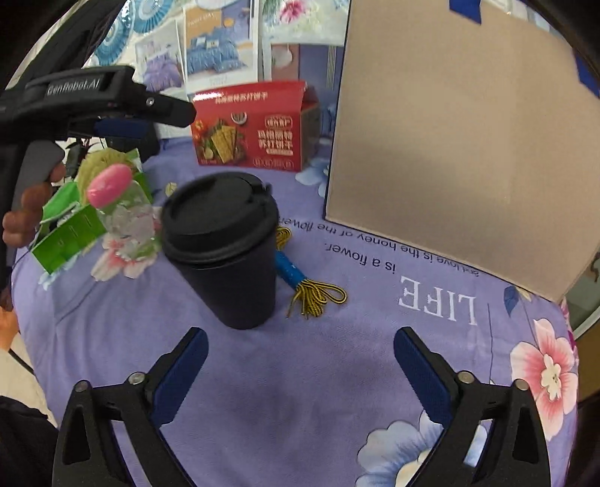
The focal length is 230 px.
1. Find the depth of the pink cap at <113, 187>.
18.0 centimeters.
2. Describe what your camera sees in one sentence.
A black lidded cup stands on a purple floral cloth with a bundled yellow-and-black cord, a red box, a clear bottle with a pink top and a large tan board around it, while black gripper jaws reach in from the bottom.
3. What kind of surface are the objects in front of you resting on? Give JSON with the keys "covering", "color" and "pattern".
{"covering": "cloth", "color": "purple", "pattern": "flowers and printed words"}
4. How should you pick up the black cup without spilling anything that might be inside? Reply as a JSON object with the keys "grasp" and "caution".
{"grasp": "close the jaws around the sides of the cup's body, below the lid", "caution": "keep it upright, squeeze gently and don't lift it by the lid"}
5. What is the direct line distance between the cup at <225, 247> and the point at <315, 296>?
12.6 centimeters.
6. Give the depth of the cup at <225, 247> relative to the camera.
11.9 centimeters.
